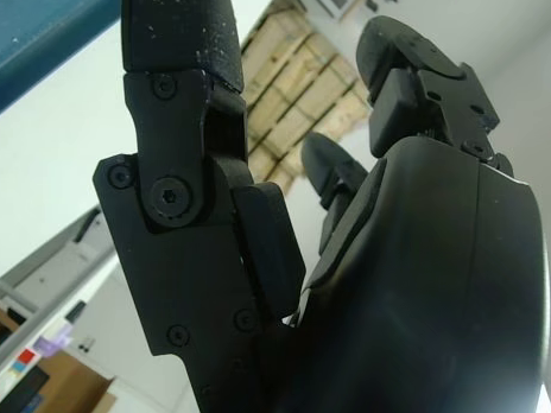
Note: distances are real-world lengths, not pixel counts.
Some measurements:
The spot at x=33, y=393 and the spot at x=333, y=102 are 356.3 cm apart.
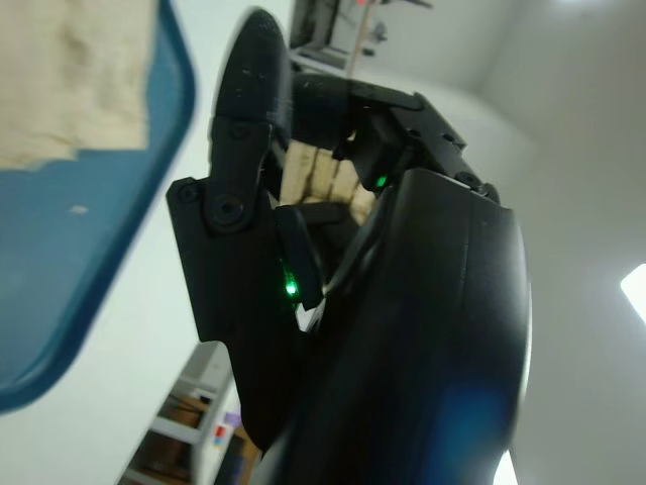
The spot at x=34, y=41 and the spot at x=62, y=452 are 30.6 cm apart.
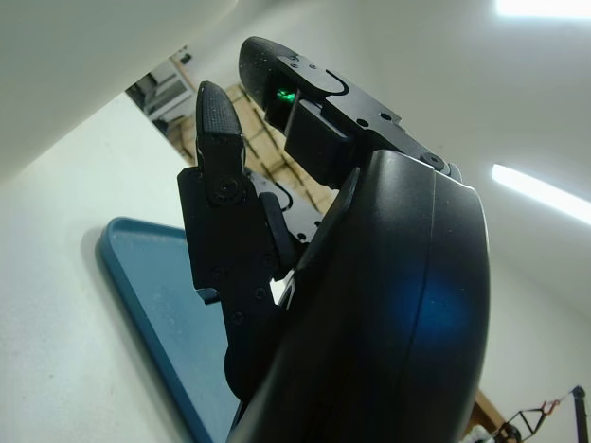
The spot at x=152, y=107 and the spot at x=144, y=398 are 387.3 cm apart.
